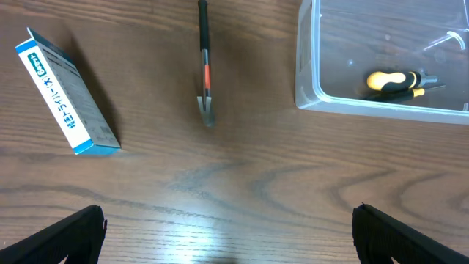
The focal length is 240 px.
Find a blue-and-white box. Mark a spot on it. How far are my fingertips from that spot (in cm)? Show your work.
Where the fingertips would meet: pixel (233, 216), depth ≈ 9.5 cm
Blue-and-white box: pixel (51, 68), depth ≈ 25.2 cm
Ahead = object depth - fingertip depth = 25.2 - 9.5 = 15.7 cm
Right of the fingertips ≈ -19.6 cm
Down from the fingertips ≈ -10.2 cm
Distance = √(ahead² + right² + down²) = √(15.7² + (-19.6)² + (-10.2)²) = 27.1 cm
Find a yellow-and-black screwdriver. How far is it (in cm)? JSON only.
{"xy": [396, 81], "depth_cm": 34.3}
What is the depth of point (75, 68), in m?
0.320
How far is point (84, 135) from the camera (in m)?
0.244
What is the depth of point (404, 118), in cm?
35.4
